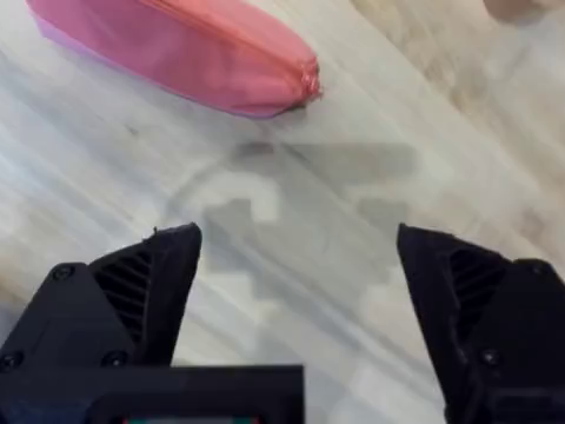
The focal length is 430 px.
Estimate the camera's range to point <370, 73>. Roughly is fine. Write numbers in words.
thirty-nine centimetres
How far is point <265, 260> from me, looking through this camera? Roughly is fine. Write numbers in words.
forty-one centimetres
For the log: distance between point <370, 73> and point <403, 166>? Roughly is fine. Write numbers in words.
nine centimetres
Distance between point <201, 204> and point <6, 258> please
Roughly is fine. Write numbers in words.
eighteen centimetres
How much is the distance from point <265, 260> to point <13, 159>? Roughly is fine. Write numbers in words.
twenty-four centimetres
